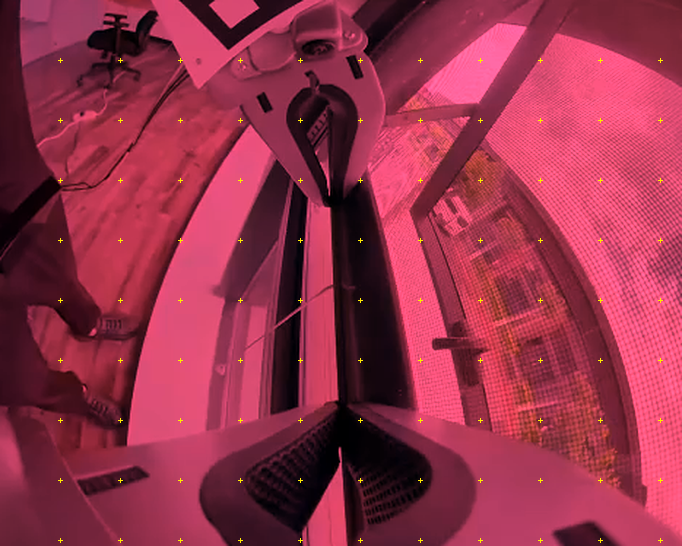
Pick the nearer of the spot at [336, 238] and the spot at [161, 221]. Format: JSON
{"estimate": "spot at [336, 238]"}
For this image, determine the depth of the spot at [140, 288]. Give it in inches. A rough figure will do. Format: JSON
{"estimate_in": 35}
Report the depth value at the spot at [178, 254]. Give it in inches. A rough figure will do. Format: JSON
{"estimate_in": 40}
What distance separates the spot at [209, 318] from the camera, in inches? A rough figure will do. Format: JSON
{"estimate_in": 38}
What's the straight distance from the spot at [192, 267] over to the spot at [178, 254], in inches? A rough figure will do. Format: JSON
{"estimate_in": 4}
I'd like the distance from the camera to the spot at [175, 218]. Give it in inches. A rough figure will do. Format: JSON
{"estimate_in": 46}
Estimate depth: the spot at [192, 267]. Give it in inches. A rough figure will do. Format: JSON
{"estimate_in": 40}
